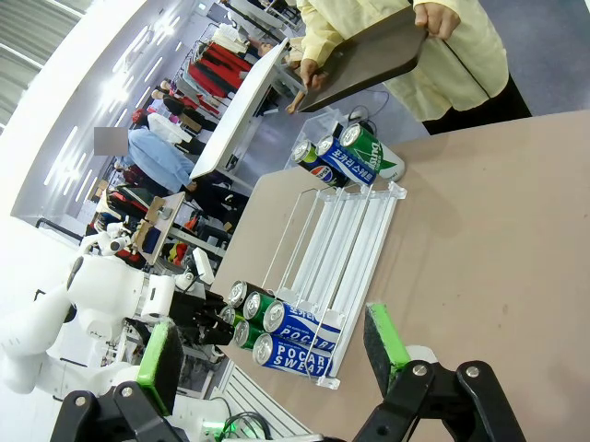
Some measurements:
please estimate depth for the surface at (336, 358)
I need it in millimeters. Close to 545mm.
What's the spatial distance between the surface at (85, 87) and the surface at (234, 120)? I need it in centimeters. Around 277.2cm.
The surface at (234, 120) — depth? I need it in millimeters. I'd say 2138mm.
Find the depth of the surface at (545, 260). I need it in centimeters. 34.1cm or so.
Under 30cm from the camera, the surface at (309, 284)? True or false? False.
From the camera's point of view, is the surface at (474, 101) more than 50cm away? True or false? True.
